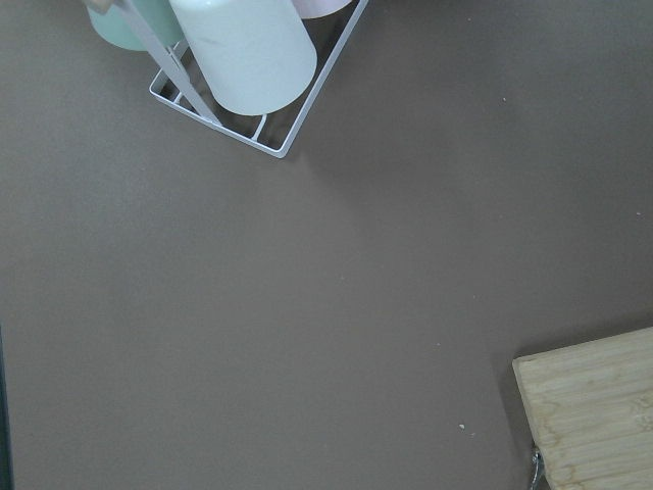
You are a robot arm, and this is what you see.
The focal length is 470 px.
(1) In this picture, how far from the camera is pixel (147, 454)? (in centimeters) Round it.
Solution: 37 cm
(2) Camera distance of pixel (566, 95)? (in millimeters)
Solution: 381 mm
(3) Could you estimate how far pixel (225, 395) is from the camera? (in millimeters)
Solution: 368 mm
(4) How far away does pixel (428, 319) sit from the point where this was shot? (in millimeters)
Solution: 362 mm
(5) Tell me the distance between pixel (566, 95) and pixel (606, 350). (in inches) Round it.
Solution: 8 in
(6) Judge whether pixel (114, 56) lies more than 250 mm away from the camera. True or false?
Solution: true
